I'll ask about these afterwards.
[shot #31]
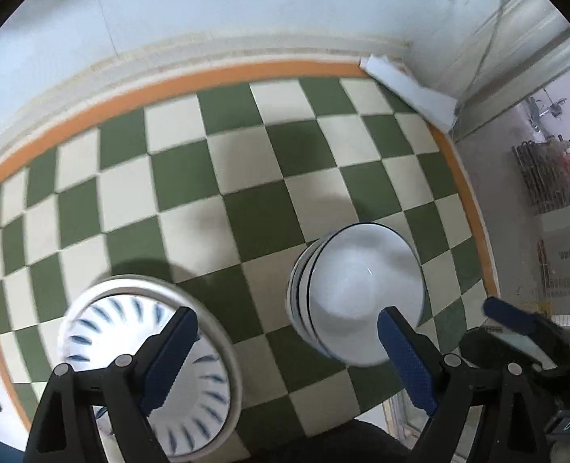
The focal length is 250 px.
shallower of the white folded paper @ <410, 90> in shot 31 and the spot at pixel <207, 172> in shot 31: spot at pixel <207, 172> in shot 31
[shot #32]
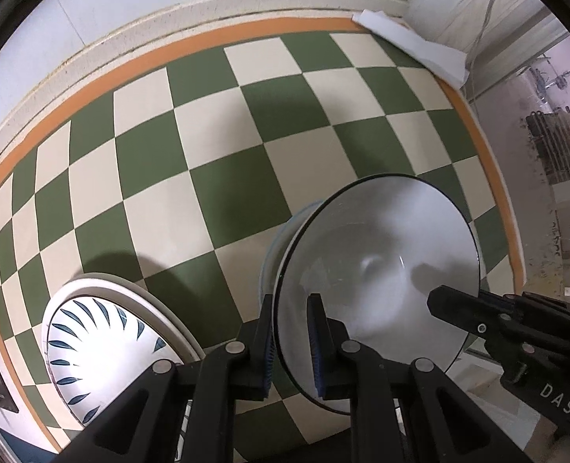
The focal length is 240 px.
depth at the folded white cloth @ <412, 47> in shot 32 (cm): 24.8
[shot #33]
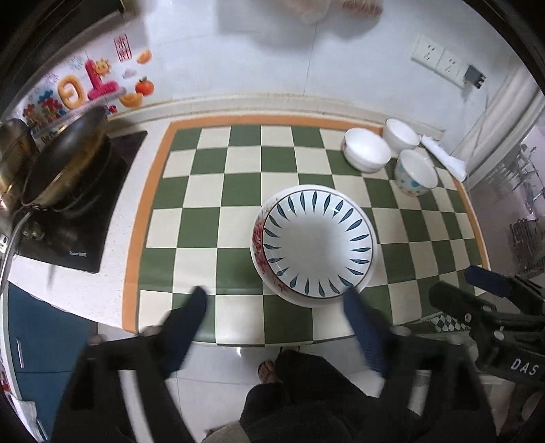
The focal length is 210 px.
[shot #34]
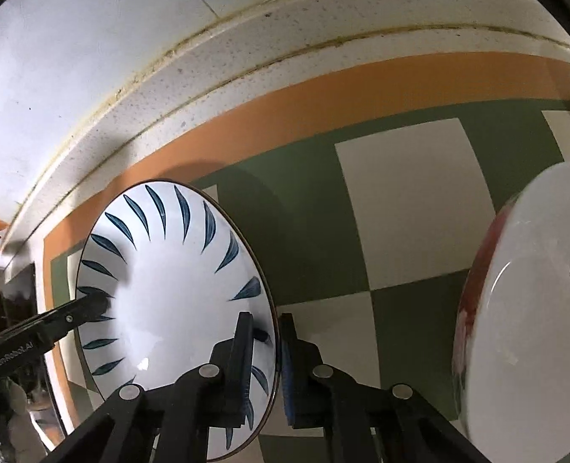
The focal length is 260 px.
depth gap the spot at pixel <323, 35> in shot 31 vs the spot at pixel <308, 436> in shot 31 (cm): 8.6
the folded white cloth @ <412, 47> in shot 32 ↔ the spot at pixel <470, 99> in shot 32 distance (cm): 20.2
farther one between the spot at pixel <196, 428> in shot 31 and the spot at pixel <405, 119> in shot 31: spot at pixel <405, 119> in shot 31
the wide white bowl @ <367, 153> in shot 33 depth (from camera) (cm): 40.7
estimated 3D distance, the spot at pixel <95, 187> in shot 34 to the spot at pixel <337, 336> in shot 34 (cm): 24.9
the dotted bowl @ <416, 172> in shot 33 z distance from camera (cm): 39.9
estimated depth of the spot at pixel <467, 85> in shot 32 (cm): 30.5
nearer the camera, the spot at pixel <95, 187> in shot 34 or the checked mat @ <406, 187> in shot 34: checked mat @ <406, 187> in shot 34
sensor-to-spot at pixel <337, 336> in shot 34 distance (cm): 11.3
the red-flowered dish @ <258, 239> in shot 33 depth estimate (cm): 30.6
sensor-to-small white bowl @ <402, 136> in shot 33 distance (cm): 44.1
